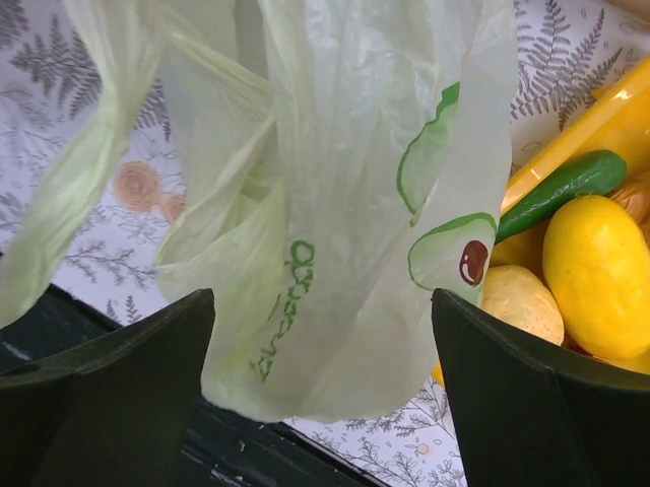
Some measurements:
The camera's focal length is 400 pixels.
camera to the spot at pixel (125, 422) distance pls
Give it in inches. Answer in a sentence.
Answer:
The distance between the lens and the spot at pixel (125, 422) is 3.3 in.
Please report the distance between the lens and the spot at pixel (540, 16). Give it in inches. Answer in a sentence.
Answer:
Seen from the camera, the spot at pixel (540, 16) lies at a depth of 10.3 in.
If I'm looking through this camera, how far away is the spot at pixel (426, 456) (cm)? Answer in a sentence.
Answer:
Seen from the camera, the spot at pixel (426, 456) lies at a depth of 32.9 cm.
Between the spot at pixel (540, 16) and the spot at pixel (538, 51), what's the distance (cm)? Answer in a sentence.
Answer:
The 3D distance between the spot at pixel (540, 16) and the spot at pixel (538, 51) comes to 2.1 cm.
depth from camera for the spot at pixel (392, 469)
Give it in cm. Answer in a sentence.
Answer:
Along the camera's viewing axis, the spot at pixel (392, 469) is 33.5 cm out.
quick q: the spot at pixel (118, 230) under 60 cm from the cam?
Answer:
Yes.
